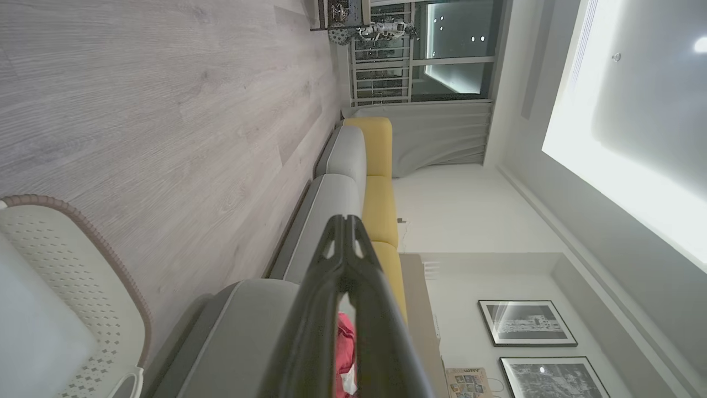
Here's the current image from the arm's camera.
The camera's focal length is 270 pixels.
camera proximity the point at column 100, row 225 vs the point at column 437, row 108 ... the point at column 100, row 225
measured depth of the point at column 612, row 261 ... 2.26 m
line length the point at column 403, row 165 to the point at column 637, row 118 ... 2.46 m
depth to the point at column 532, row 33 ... 3.25 m
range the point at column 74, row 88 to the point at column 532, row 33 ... 4.31 m
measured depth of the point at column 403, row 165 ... 3.95 m
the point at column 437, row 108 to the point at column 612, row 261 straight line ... 2.57 m
